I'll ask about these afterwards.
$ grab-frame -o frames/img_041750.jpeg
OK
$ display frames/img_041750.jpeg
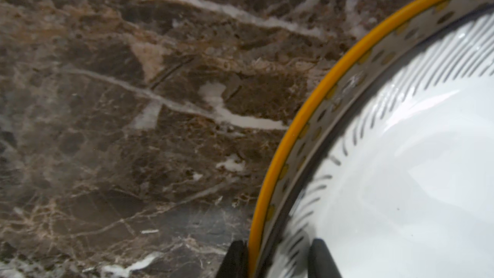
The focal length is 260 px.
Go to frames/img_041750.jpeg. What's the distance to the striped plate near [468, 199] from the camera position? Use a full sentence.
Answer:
Looking through the camera, the striped plate near [468, 199] is about 119 mm away.
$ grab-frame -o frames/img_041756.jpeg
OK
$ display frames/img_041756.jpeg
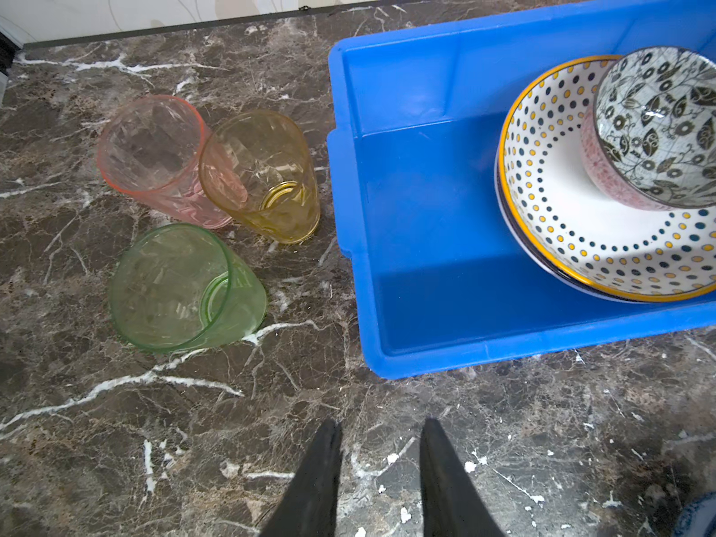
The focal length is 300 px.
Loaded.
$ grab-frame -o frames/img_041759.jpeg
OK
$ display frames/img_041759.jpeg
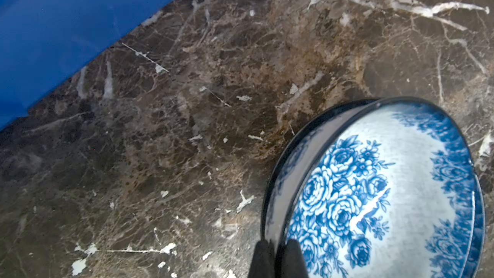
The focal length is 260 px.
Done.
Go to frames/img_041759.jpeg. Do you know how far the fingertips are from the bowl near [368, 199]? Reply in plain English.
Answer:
Straight-line range from the fingertips to the bowl near [368, 199]: 77 mm.
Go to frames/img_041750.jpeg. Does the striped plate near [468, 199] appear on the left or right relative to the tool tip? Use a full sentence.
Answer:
The striped plate near [468, 199] lies to the gripper's right.
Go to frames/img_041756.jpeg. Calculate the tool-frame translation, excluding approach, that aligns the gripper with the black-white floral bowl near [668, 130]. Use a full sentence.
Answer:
The alignment correction needed for the black-white floral bowl near [668, 130] in the tool frame is 245 mm right and 71 mm up.
